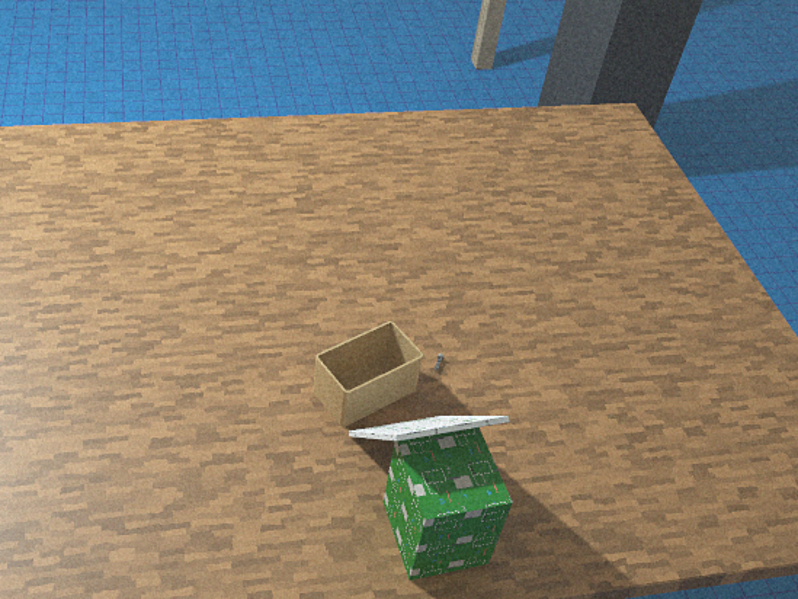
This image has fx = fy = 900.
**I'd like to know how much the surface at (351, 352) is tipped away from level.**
90°

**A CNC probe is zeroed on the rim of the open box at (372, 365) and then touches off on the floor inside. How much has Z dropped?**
6.5 cm

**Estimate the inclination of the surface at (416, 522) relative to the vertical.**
0°

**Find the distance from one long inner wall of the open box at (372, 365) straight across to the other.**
6.6 cm

